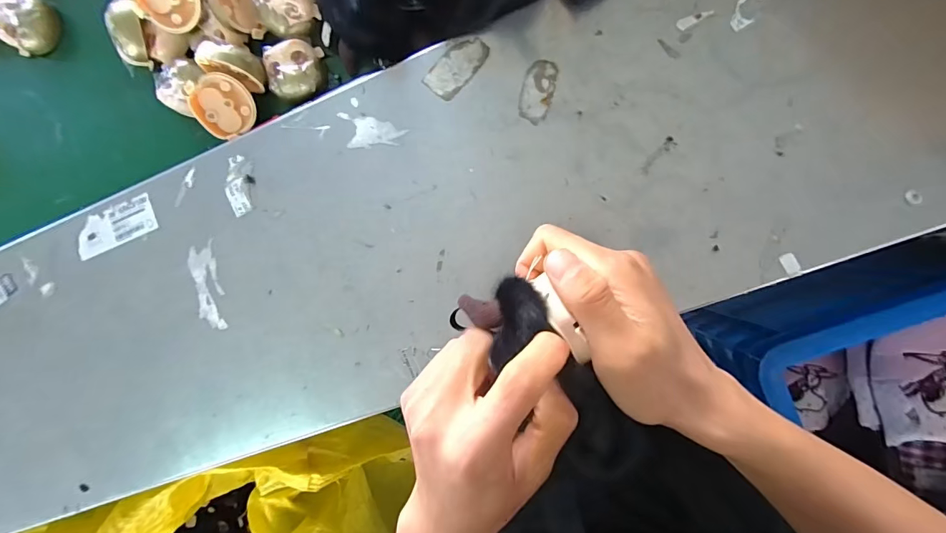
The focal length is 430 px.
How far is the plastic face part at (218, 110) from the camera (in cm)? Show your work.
Endpoints: (197, 80), (248, 131)
Physical span ≈ 6.0 cm
Span in the image = sqrt((248 - 197)^2 + (131 - 80)^2) = 72 px
Distance from the camera = focal length * physical span / span in the image = 430 * 6.0 / 72 = 35.8 cm
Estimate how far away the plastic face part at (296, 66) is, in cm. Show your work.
Endpoints: (293, 38), (293, 101)
Physical span ≈ 5.0 cm
Span in the image = 101 - 38 = 63 px
Distance from the camera = focal length * physical span / span in the image = 430 * 5.0 / 63 = 34.1 cm
